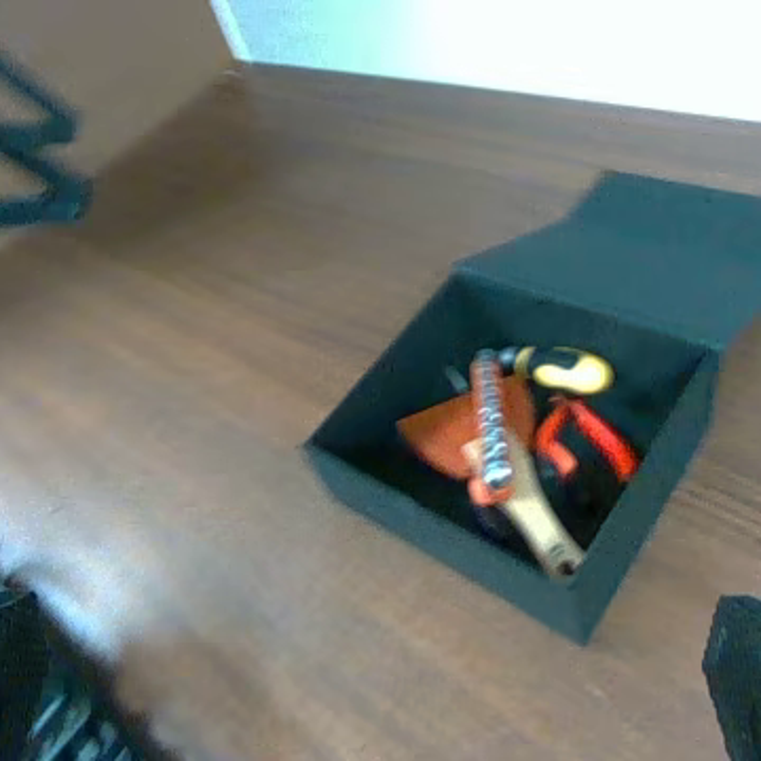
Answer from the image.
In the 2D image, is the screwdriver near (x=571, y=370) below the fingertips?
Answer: no
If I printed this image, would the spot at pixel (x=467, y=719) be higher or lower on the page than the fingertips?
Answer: lower
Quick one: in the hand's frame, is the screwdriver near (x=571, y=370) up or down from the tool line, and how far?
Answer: down: 12.2 centimetres
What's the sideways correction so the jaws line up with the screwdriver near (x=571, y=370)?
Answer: right: 13.5 centimetres
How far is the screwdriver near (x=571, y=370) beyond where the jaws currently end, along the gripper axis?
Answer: about 36.6 centimetres
